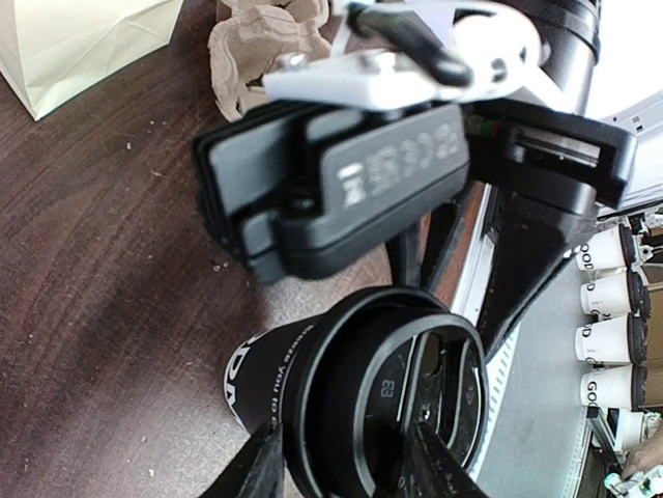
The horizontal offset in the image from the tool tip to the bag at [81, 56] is 0.132 m to the left.
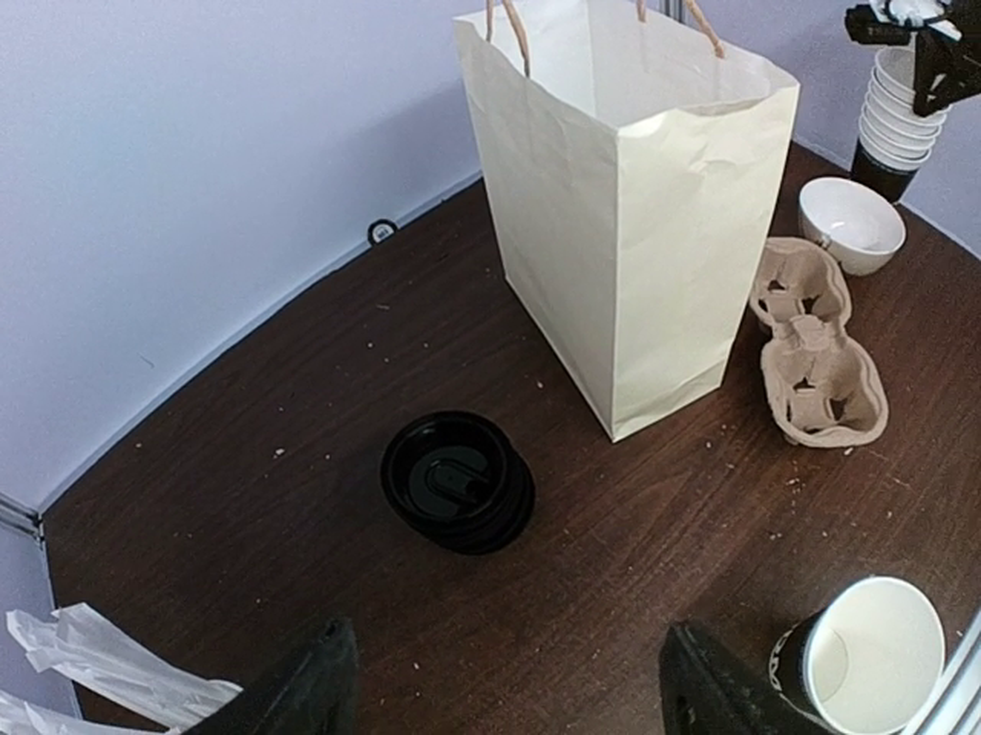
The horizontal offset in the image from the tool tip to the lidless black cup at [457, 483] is 0.035 m to the left.
